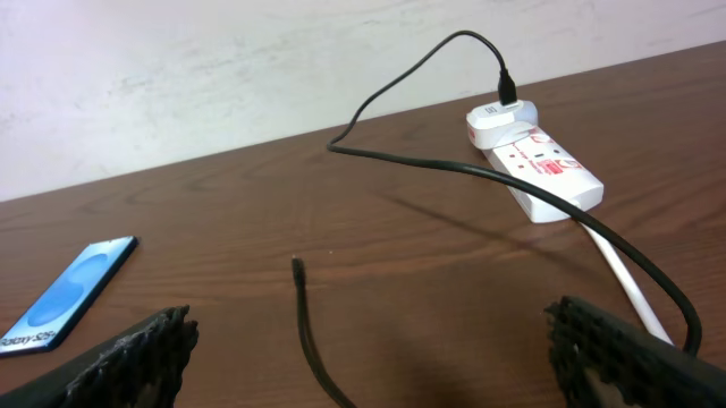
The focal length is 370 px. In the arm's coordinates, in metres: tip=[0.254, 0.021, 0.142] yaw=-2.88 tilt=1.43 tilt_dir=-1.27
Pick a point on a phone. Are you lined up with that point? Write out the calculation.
Phone: at (36, 334)
Where the gripper would land, going straight down: below the image
Offset right in the image ≈ -0.355 m
Offset up in the image ≈ 0.159 m
Image right, in the arm's axes = (cos(yaw), sin(yaw)) = (cos(-2.88), sin(-2.88)) = (-0.966, -0.259)
Image up, in the arm's axes = (-sin(yaw), cos(yaw)) = (0.259, -0.966)
Move = offset right × image right + offset up × image up = -0.355 × (-0.966, -0.259) + 0.159 × (0.259, -0.966) = (0.384, -0.062) m
New position = tip + move = (0.254, 0.021) + (0.384, -0.062) = (0.638, -0.041) m
Distance to move = √(0.384² + (-0.062)²) = 0.389 m
Lined up (within 0.02 m)? 0.389 ≥ 0.02, so no
